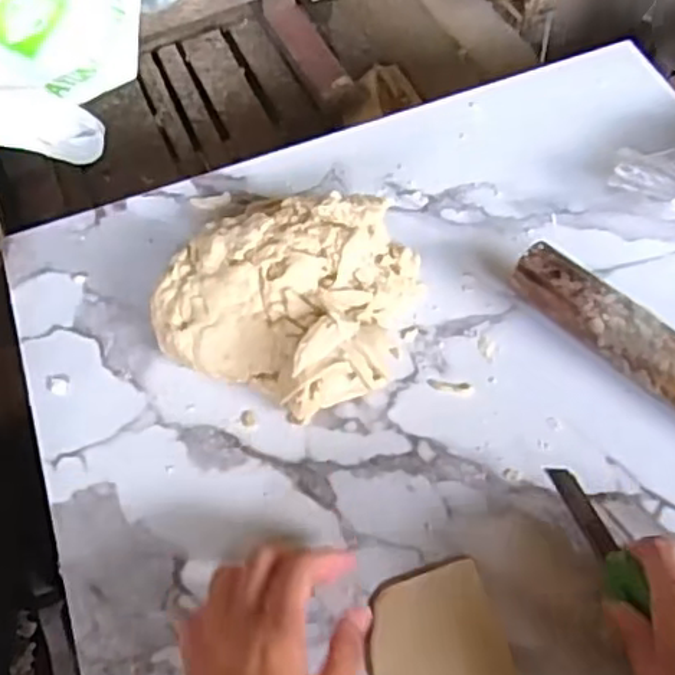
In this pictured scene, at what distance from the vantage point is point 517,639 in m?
0.427

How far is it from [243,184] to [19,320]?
0.588 feet

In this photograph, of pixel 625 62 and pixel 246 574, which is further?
pixel 625 62

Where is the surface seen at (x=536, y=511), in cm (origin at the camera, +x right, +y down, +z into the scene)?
(10.8, 9.4, 45.9)

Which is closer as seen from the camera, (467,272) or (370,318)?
(370,318)

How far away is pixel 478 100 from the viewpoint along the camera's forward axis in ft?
1.972

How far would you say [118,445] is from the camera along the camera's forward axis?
18.80 inches

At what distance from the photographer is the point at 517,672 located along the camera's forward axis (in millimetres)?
418

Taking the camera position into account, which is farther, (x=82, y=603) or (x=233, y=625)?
(x=82, y=603)

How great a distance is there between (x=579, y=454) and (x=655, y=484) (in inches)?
1.64

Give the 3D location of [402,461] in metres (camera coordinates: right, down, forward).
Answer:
(0.036, 0.070, 0.469)

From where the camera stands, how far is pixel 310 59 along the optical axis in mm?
1080

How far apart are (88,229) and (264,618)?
30.5 cm

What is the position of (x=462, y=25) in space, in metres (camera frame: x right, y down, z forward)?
(0.149, -0.372, 0.952)

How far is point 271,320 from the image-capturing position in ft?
1.523

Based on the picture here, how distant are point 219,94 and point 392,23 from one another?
26.7 cm

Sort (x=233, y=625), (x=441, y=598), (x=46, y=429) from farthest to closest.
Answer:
(x=46, y=429)
(x=441, y=598)
(x=233, y=625)

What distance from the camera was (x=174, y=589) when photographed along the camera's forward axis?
439 millimetres

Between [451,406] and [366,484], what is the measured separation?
0.227ft

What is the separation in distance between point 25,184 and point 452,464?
2.463 ft

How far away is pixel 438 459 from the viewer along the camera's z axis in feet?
1.537

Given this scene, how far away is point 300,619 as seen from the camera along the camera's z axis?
36.9cm

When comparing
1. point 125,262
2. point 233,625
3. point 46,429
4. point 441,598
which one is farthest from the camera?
point 125,262
